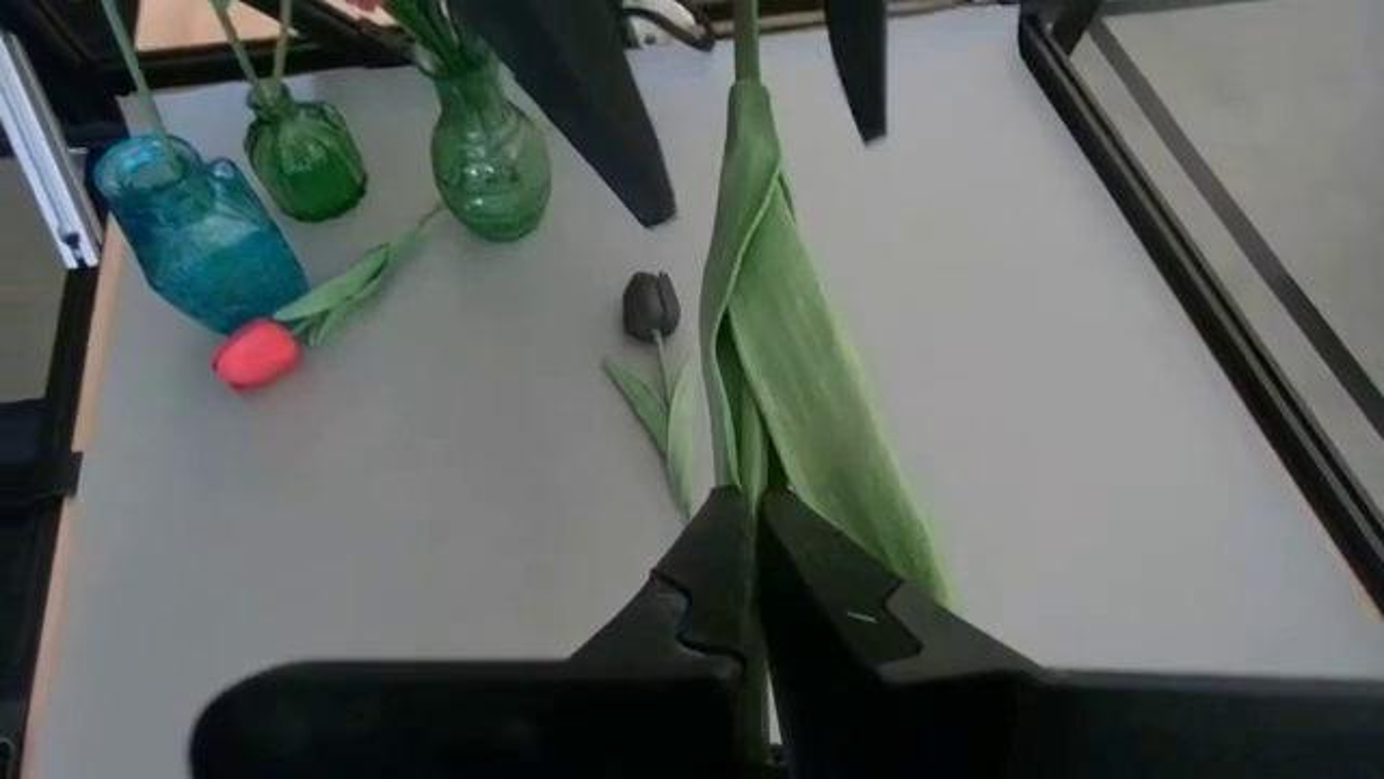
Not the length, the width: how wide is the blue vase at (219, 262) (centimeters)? 6.6 cm
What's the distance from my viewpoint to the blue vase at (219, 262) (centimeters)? 36.8 cm
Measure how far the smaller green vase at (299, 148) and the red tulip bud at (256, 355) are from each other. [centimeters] 14.3 cm
